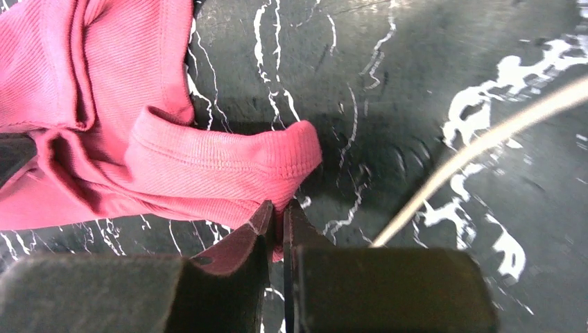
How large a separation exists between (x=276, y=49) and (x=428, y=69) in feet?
0.237

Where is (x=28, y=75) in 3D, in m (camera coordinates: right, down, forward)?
(-0.187, -0.066, 0.208)

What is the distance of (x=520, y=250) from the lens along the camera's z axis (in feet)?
0.476

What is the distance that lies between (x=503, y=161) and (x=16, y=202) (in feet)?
1.250

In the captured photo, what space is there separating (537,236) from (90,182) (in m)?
0.276

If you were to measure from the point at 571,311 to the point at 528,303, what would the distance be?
1.7 cm

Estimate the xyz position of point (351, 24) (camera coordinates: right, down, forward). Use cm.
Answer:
(2.6, -6.4, 13.3)

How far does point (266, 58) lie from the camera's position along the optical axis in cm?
15.4

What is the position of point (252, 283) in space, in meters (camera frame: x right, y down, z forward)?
(-0.011, 0.030, 0.079)

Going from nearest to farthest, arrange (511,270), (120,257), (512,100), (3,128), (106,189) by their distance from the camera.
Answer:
(120,257) < (512,100) < (511,270) < (106,189) < (3,128)

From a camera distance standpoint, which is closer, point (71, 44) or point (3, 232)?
point (71, 44)

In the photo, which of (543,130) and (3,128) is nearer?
(543,130)

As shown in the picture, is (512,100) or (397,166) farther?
(397,166)

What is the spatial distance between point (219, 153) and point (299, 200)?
6.0cm

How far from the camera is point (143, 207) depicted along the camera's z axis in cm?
20.9

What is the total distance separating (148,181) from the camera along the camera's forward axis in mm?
170

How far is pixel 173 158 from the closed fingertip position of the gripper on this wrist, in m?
0.060

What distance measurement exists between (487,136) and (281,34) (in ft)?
0.331

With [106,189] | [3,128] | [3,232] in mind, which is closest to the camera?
[106,189]

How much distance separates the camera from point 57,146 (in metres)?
0.215

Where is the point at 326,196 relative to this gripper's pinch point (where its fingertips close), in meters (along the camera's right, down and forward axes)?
(0.026, -0.002, 0.024)

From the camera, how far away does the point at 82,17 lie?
175mm

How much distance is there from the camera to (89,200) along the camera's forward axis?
0.738 ft

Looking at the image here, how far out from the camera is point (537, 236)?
0.140 meters

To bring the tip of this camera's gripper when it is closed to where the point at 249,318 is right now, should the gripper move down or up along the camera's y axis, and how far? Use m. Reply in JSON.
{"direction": "down", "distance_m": 0.020}

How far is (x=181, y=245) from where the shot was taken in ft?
0.798

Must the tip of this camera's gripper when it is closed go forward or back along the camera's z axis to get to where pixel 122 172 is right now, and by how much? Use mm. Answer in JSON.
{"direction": "forward", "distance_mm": 40}
